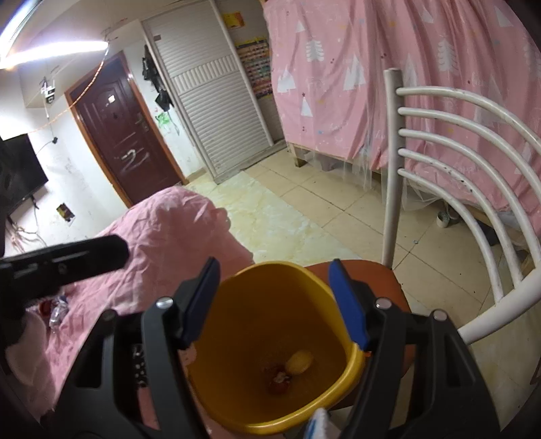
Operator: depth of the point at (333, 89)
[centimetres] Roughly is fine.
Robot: 106 centimetres
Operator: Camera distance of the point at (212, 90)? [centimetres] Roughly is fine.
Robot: 170 centimetres
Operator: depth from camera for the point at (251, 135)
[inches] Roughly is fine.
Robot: 83 inches
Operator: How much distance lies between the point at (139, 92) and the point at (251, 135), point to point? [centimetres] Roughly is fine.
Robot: 150 centimetres
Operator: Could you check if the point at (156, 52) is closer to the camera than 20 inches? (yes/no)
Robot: no
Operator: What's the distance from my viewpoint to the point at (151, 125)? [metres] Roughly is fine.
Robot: 2.02 metres
